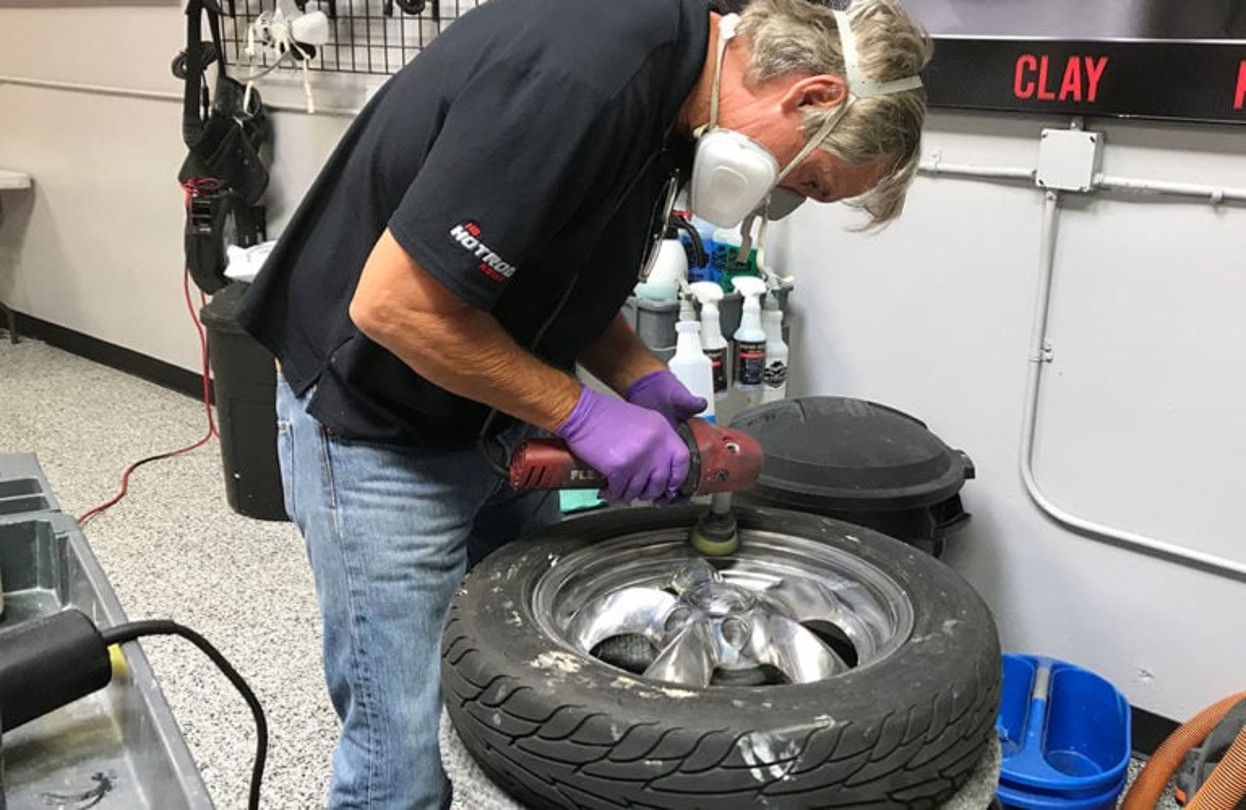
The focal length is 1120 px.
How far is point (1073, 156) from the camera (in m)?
1.88
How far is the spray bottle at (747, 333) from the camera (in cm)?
217.2
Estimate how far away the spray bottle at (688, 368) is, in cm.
206.4
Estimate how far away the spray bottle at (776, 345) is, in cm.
222.1
